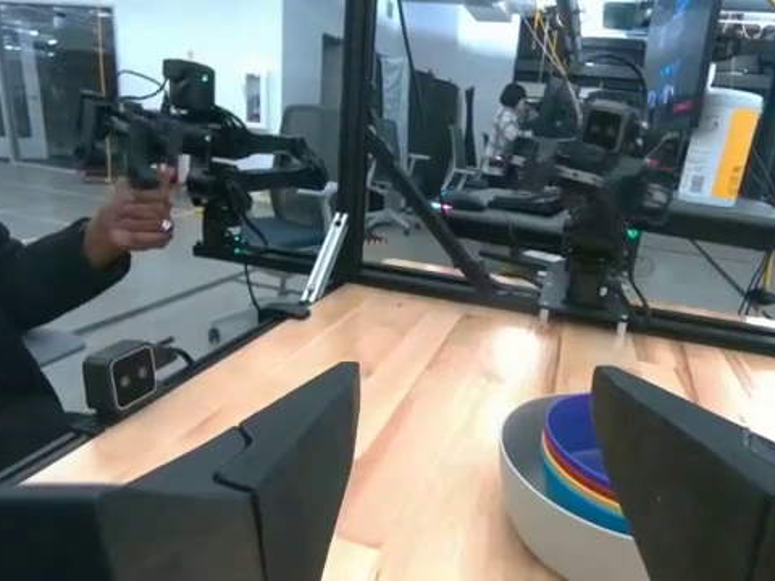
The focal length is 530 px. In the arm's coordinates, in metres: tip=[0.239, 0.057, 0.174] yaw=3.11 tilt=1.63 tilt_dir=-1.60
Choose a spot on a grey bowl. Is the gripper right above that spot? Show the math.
Grey bowl: at (546, 523)
Going straight down, the gripper lands: below the picture
Gap right in the picture: about 0.069 m
Gap up in the picture: about 0.150 m
Picture right, in the arm's axes = (cos(yaw), sin(yaw)) = (cos(3.11), sin(3.11)) = (-1.000, 0.032)
Picture up, in the arm's axes = (-sin(yaw), cos(yaw)) = (-0.032, -1.000)
Move = gap right * picture right + gap up * picture up = 0.069 * (-1.000, 0.032) + 0.150 * (-0.032, -1.000) = (-0.074, -0.148) m
New position = tip + move = (0.239, 0.057) + (-0.074, -0.148) = (0.165, -0.091) m
Distance to move = sqrt((-0.074)^2 + (-0.148)^2) = 0.165 m
Lined up (within 0.02 m)? 0.165 >= 0.02, so no
